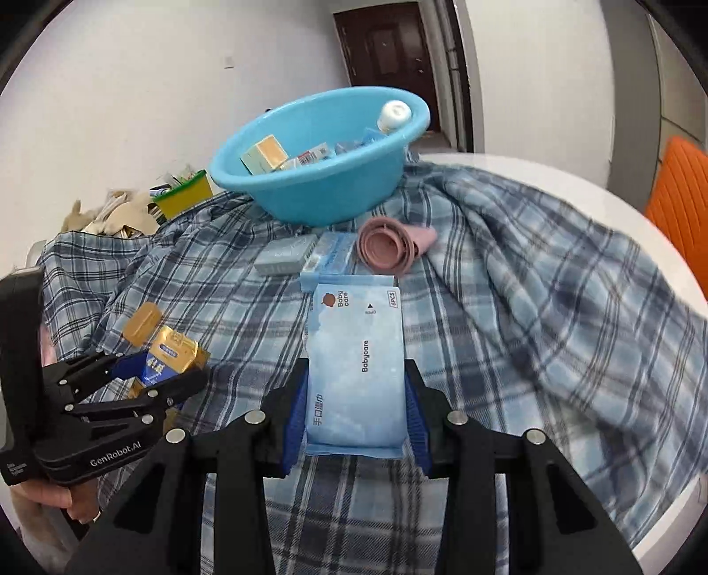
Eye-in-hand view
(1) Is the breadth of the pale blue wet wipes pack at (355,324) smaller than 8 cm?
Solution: Yes.
